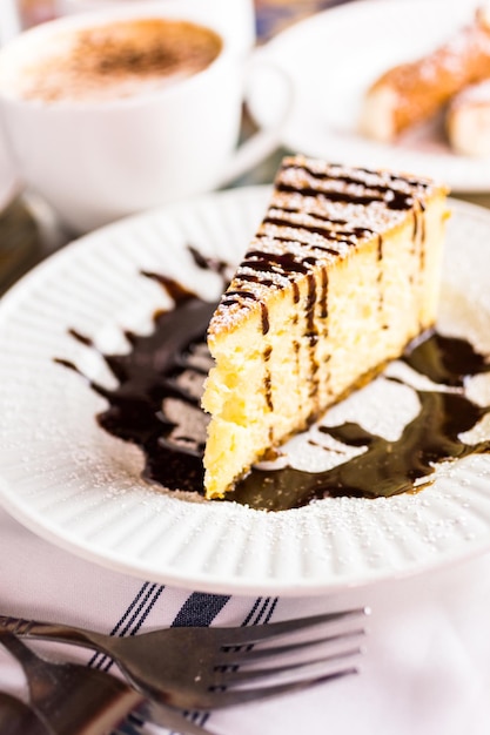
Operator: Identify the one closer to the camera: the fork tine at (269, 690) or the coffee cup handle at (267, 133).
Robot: the fork tine
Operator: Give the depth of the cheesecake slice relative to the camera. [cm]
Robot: 40.4 cm
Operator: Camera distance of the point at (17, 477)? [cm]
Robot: 36.6 cm
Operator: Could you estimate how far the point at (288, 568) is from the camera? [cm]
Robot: 33.0 cm
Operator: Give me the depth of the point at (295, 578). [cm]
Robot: 32.5 cm
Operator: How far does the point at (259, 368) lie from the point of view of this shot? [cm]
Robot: 39.3 cm
